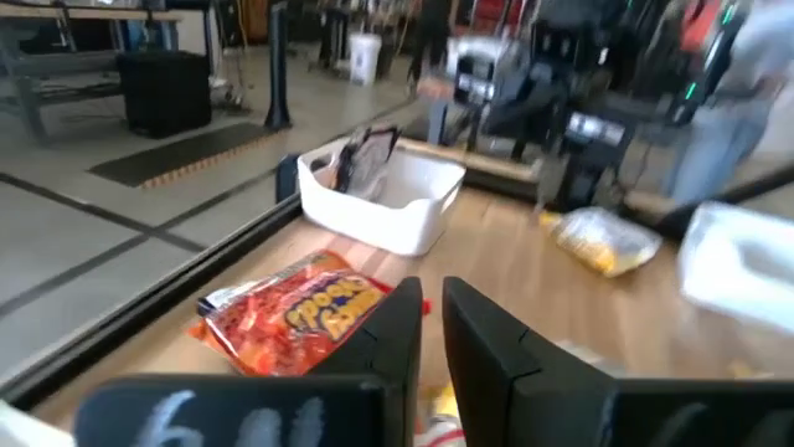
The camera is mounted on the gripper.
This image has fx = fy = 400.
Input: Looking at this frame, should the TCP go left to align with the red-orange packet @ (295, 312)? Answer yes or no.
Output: Yes.
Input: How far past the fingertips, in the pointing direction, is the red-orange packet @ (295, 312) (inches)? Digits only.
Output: 6.1
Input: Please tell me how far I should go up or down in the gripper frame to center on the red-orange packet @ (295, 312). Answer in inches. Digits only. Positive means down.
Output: 4.0
